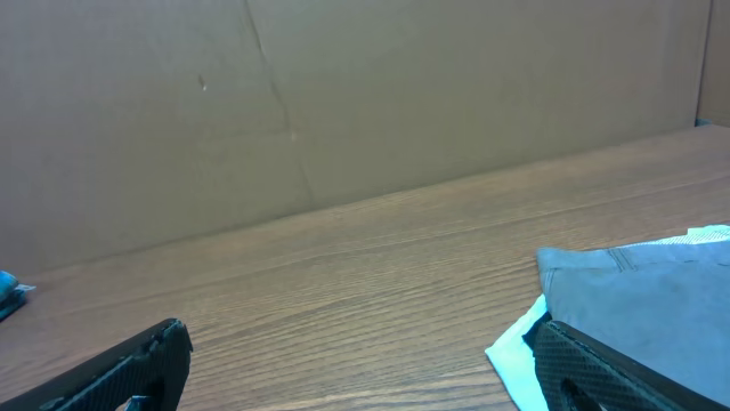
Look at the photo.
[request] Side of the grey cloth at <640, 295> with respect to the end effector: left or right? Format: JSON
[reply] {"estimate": "right"}
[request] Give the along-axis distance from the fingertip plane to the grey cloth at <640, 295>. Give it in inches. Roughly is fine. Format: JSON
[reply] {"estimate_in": 7}
